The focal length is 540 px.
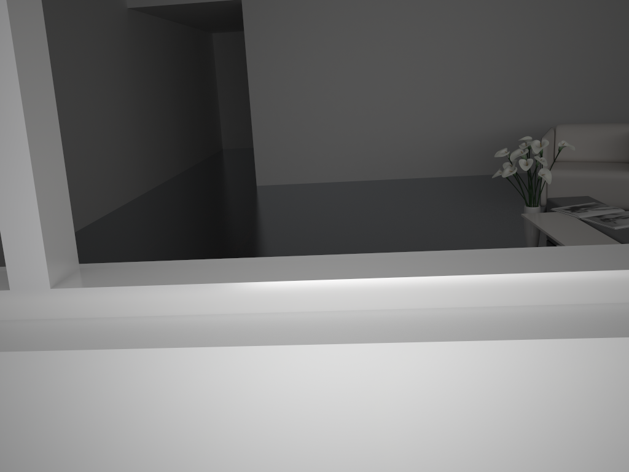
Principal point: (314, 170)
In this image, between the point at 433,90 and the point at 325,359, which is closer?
the point at 325,359

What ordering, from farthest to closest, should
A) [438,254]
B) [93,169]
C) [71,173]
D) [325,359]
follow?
[93,169] → [71,173] → [325,359] → [438,254]

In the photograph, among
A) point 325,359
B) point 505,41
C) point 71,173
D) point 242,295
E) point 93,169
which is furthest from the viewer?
point 505,41

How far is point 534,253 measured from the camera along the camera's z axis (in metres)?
1.04

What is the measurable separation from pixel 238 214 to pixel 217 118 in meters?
5.50

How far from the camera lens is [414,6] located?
20.7ft

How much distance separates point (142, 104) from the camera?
22.5 ft

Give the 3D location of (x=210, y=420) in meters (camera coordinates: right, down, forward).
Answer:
(-0.27, 0.64, 1.40)

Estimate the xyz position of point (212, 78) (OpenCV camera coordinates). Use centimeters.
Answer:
(-194, -176, 1034)

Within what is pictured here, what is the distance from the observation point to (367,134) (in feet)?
21.7

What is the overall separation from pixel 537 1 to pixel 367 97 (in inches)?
87.1

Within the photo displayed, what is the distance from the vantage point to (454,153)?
6566 millimetres

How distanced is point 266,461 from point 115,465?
406 mm

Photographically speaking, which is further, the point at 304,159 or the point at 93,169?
the point at 304,159

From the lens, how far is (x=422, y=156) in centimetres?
660

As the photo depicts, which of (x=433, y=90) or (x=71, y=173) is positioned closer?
(x=71, y=173)

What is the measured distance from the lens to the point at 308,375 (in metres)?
1.35

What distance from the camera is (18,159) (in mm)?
975

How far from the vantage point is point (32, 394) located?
1420 millimetres

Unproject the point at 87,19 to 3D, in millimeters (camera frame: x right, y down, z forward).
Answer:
(-2325, -1547, 5539)

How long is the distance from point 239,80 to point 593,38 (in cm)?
640

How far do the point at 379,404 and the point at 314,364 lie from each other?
193 mm

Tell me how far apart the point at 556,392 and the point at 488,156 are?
18.0 ft
